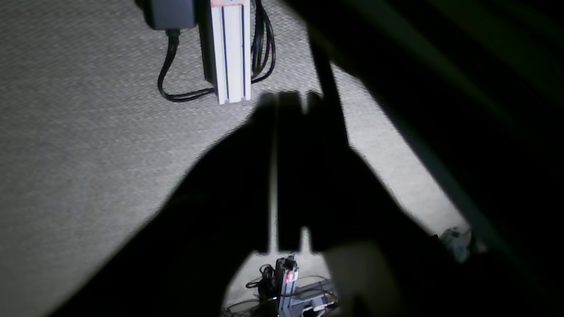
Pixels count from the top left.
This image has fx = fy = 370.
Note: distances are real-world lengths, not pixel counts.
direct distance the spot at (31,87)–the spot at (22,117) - 7.0 cm
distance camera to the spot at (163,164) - 84.3 cm
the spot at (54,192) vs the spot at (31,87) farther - The spot at (54,192)
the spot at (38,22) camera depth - 57.2 cm
